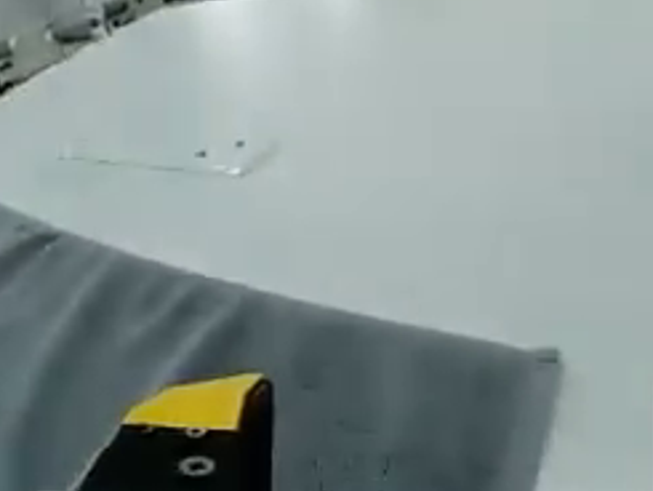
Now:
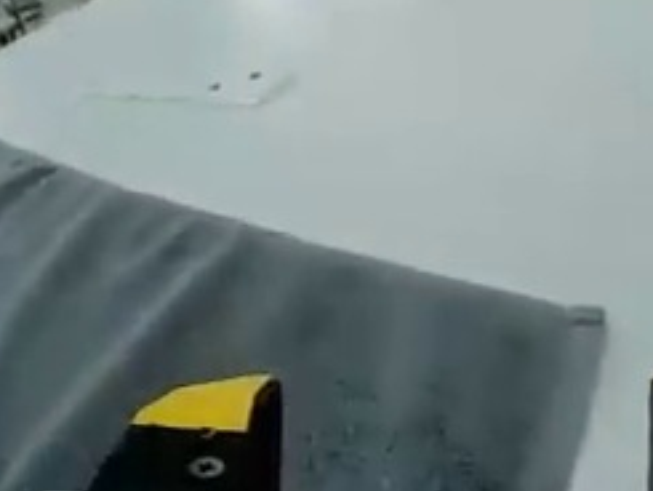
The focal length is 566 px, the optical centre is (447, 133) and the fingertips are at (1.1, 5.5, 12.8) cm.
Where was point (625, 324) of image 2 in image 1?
[577, 365]
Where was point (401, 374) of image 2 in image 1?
[388, 415]
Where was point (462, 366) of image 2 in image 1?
[439, 406]
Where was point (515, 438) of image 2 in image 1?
[485, 470]
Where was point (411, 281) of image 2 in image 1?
[393, 333]
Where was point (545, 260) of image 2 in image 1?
[507, 310]
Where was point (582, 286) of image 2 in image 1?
[539, 331]
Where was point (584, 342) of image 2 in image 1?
[542, 383]
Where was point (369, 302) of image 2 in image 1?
[360, 354]
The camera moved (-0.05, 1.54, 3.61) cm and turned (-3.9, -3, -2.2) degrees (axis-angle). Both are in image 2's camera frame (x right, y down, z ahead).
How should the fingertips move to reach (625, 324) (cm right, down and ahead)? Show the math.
Same point in image 1: (577, 365)
Lens distortion: too large to triangulate
Depth by eye ~ 18.4 cm
Right of the camera ~ 6.2 cm
Down from the camera ~ 6.7 cm
From the fingertips = (right, down, depth) - fingertips = (6.2, 6.7, 18.4) - (1.1, 5.5, 12.8) = (5.1, 1.2, 5.6) cm
Is that point where the fingertips would close? no
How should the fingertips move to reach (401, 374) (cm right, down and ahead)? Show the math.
Same point in image 1: (388, 415)
Lens distortion: too large to triangulate
Depth by eye ~ 17.9 cm
Right of the camera ~ -1.6 cm
Down from the camera ~ 8.2 cm
From the fingertips = (right, down, depth) - fingertips = (-1.6, 8.2, 17.9) - (1.1, 5.5, 12.8) = (-2.7, 2.7, 5.1) cm
Is that point where the fingertips would close? no
